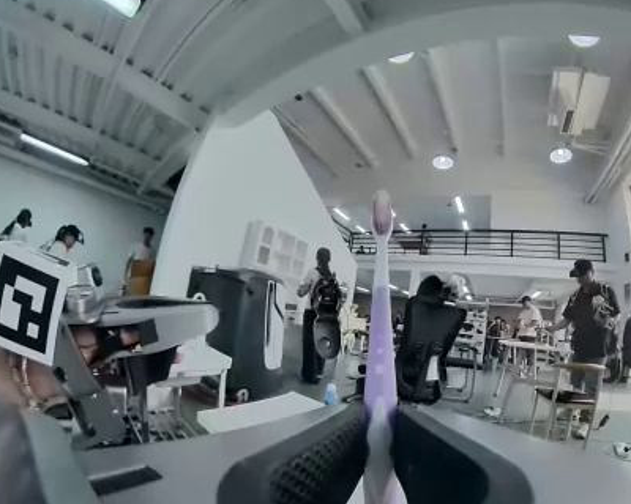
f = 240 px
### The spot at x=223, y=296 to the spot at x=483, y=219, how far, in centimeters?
698.3 centimeters

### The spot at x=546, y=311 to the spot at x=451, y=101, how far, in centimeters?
614.4 centimeters

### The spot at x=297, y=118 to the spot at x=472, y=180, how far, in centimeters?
522.0 centimeters

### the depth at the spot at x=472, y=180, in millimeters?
5877 millimeters

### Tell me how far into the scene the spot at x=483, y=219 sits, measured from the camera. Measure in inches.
230.5 inches

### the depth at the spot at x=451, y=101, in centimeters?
467.2 centimeters

